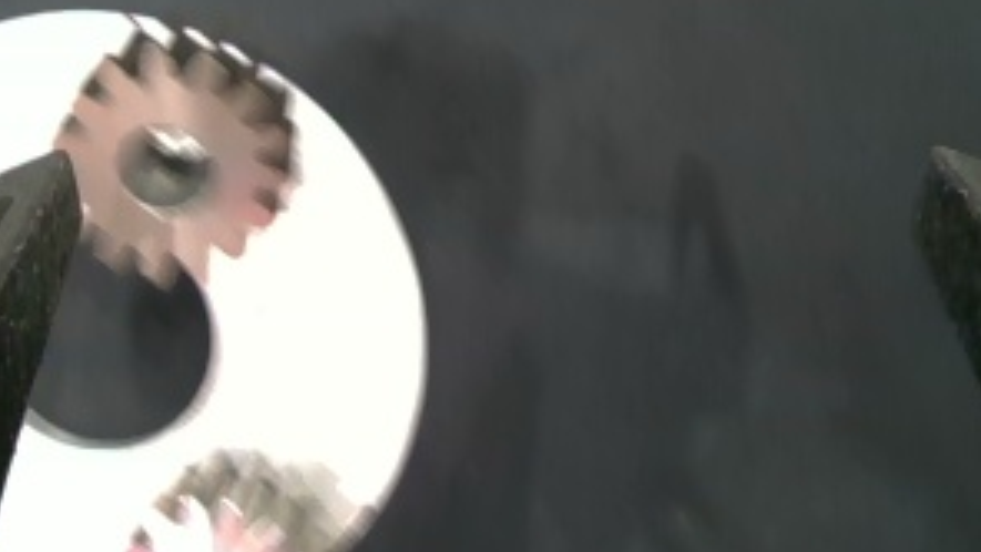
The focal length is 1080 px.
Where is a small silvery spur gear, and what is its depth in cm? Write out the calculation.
Position in the image: (177, 131)
Edge pixels: (106, 262), (244, 54)
Apparent size = sqrt((244 - 106)**2 + (262 - 54)**2) = 250 px
Physical size ~ 4.3 cm
Depth = focal length * physical size / apparent size = 1080 * 4.3 / 250 = 18.6 cm
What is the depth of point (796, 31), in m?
0.226
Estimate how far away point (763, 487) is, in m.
0.240
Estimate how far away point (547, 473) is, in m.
0.241
